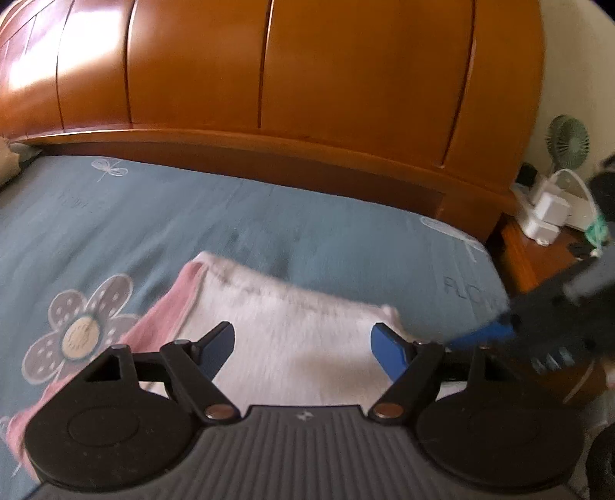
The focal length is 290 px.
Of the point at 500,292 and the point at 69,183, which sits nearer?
the point at 500,292

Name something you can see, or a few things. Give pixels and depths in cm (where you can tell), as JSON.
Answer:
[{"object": "wooden headboard", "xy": [292, 77], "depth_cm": 31.1}, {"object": "nightstand", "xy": [530, 254], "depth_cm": 30.8}, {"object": "printed flower", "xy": [80, 331], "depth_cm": 20.0}, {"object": "small green fan", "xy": [567, 139]}]

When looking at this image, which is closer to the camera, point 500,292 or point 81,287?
point 81,287

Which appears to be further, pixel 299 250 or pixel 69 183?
pixel 69 183

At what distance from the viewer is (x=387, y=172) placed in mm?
341

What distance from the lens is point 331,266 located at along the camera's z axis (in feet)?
0.940

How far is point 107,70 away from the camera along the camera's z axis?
33.4cm

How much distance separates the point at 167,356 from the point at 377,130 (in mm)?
341

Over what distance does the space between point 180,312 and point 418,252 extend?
0.852 ft

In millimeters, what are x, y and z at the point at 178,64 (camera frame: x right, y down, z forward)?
(-185, -286, 321)

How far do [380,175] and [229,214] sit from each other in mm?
198

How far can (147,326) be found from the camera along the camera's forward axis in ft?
0.588

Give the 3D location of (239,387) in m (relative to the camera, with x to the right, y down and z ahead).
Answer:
(-0.038, 0.075, 0.153)

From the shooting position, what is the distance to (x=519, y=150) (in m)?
0.279

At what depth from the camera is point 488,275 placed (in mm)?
303

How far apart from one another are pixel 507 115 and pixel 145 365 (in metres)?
0.419

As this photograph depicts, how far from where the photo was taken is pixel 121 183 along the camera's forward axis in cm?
37.5

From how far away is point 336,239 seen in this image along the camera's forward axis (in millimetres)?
317
